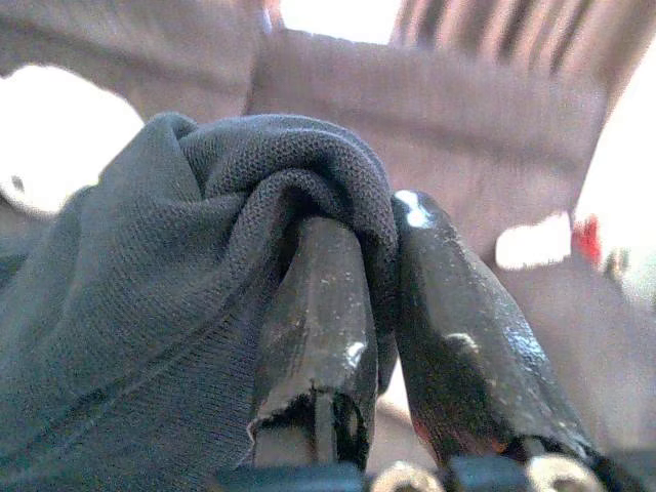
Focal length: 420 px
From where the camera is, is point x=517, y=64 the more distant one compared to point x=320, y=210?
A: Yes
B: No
A
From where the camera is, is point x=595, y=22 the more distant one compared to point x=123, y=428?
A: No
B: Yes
B
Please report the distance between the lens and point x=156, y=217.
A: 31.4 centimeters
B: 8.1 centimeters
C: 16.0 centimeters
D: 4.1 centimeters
B
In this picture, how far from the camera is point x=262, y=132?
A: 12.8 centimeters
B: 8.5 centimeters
B
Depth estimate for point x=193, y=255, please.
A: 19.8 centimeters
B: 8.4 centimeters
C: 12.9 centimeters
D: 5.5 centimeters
B
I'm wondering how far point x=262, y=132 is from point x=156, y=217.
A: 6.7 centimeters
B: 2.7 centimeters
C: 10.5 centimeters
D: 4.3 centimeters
B
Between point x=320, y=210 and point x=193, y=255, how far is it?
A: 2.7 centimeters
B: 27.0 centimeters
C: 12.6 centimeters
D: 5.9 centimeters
A
